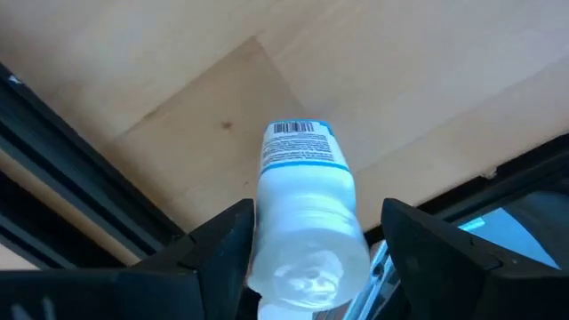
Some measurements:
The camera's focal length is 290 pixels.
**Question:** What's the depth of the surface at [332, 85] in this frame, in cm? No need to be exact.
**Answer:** 15 centimeters

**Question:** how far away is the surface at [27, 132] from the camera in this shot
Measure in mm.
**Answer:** 139 millimeters

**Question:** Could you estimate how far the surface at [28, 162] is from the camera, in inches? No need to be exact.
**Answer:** 6 inches

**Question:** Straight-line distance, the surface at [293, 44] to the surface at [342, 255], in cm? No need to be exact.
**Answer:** 10 centimeters

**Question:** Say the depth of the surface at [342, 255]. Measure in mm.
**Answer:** 89 millimeters

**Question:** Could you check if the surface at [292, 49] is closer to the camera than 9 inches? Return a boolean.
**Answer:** True

